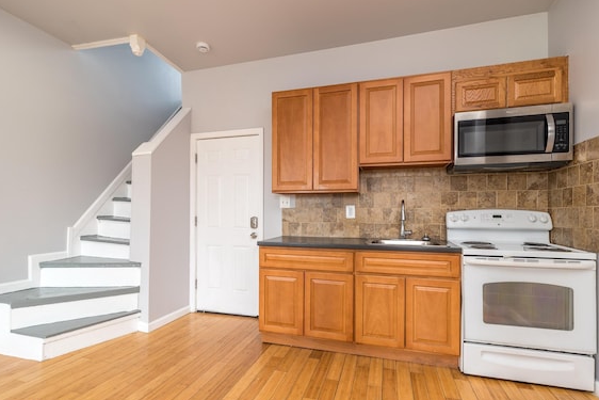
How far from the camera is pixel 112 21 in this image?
8.90 feet

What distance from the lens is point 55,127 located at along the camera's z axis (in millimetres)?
3066

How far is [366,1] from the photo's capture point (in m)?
2.38

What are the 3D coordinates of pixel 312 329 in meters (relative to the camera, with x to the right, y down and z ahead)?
(0.11, 1.05, 2.47)

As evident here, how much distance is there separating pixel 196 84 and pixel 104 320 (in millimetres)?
2614

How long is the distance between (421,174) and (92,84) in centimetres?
368

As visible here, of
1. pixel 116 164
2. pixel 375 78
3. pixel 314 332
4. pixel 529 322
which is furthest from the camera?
pixel 116 164

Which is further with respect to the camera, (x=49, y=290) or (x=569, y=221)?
(x=49, y=290)

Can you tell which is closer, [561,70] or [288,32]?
[561,70]

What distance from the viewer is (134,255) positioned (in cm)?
295

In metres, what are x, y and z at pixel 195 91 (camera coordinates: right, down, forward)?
(-1.22, -1.28, 3.56)

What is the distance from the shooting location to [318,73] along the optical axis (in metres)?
3.10

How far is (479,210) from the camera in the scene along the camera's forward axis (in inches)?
101

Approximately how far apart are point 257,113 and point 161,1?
1.26m

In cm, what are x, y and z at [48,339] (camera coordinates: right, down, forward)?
(-189, 105, 231)

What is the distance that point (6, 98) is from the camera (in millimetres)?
2658

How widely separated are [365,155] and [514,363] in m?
1.80

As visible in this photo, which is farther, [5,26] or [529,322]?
[5,26]

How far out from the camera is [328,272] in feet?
8.03

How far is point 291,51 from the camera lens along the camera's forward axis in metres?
3.12

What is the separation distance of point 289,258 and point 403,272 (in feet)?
3.00

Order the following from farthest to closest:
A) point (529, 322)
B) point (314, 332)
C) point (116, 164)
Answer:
point (116, 164) > point (314, 332) > point (529, 322)

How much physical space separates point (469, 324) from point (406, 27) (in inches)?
98.5
